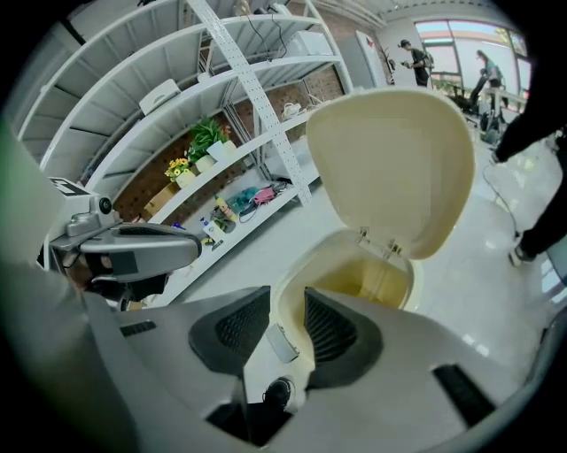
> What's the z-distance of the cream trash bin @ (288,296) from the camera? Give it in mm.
Roughly 256 mm
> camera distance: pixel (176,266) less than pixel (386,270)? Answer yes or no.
Yes
